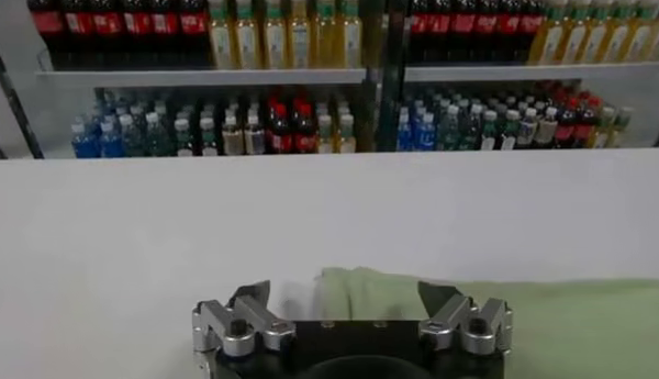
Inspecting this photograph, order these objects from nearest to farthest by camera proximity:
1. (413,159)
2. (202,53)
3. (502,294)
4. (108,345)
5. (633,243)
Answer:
(108,345) < (502,294) < (633,243) < (413,159) < (202,53)

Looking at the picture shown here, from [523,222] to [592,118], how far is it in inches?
47.33

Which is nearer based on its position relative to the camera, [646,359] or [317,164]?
[646,359]

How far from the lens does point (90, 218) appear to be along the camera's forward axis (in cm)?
29.3

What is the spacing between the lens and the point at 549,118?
122.2cm

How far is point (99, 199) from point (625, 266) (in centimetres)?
43.2

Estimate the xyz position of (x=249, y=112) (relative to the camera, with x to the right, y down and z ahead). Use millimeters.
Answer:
(-253, -243, 1155)

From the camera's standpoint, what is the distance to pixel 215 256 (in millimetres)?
262

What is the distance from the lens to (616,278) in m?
0.259

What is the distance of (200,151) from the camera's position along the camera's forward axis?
1135 mm

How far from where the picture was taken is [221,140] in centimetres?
113.9

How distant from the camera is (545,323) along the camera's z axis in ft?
0.735

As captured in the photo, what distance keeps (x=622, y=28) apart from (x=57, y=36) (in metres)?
1.611

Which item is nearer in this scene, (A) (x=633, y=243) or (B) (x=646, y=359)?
(B) (x=646, y=359)

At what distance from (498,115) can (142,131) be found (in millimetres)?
1146

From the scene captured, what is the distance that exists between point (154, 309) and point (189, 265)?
0.040 m

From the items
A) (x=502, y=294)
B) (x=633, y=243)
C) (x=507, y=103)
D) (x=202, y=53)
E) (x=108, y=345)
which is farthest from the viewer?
(x=507, y=103)

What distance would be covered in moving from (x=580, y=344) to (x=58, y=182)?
0.434 meters

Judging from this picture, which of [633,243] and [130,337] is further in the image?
[633,243]

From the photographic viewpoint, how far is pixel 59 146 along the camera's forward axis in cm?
112.8

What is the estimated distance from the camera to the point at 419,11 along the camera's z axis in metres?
1.029

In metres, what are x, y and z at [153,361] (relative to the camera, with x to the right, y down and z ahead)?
(-0.096, 0.093, 0.191)

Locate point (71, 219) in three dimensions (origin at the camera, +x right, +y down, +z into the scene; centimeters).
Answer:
(-21.2, 2.4, 29.2)
